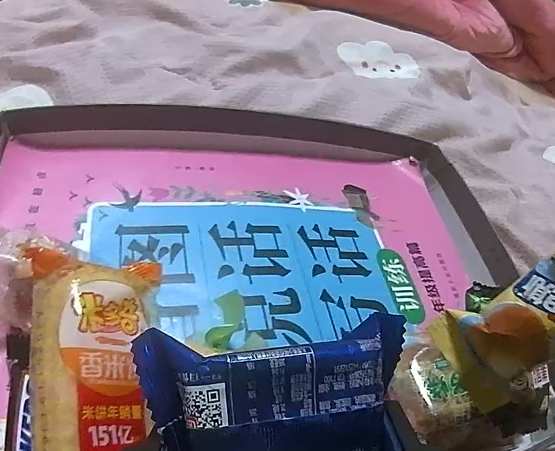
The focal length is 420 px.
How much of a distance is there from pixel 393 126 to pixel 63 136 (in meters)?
0.250

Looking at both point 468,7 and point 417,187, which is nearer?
point 417,187

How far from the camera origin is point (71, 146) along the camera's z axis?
0.758 feet

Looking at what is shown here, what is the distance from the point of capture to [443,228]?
276 millimetres

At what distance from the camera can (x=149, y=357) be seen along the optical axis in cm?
9.3

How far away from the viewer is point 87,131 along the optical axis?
23.2 cm

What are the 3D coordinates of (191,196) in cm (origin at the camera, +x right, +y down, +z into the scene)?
(-4.9, -1.7, 23.5)

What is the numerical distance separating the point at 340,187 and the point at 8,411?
0.231m

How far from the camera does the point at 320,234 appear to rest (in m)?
0.242

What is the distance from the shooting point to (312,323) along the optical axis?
0.648ft

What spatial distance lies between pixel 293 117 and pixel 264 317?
139 mm

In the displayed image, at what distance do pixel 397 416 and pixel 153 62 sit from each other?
0.319 m

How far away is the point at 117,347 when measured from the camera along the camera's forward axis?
11.4 cm

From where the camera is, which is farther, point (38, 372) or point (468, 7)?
point (468, 7)

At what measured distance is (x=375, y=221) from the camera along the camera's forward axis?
0.869ft

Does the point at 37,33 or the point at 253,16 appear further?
the point at 253,16

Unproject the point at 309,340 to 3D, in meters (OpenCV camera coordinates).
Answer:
(0.015, 0.054, 0.190)

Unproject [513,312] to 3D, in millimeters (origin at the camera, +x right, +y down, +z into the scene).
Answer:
(73, 24, 113)

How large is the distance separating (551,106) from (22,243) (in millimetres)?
1124

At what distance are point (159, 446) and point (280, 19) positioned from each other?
0.453 metres

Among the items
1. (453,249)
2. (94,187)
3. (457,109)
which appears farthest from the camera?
(457,109)

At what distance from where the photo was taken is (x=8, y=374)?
13.7 cm

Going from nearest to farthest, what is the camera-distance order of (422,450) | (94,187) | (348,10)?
(422,450) < (94,187) < (348,10)
